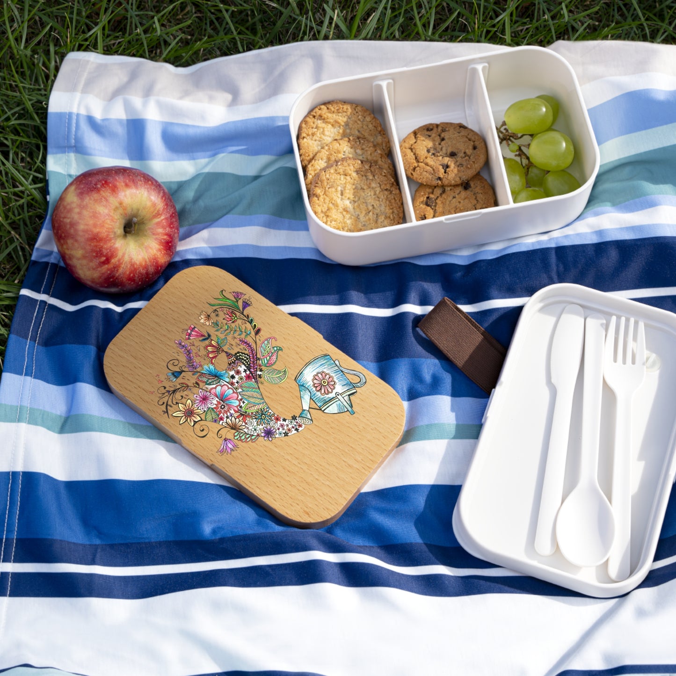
What does the red apple at pixel (115, 228) measure across, in cm? Digits only. 7.7
How long is the white plastic knife at pixel (559, 420) at its longest point, in cm? Digits only. 14.3
Before I do anything, I need to know how wide the wooden bento lid at pixel (255, 396) is. In cm, please. Digits only. 10.0
If you measured the longest edge of the white plastic spoon at pixel (586, 494) and of the wooden bento lid at pixel (255, 396), which would be greater? wooden bento lid
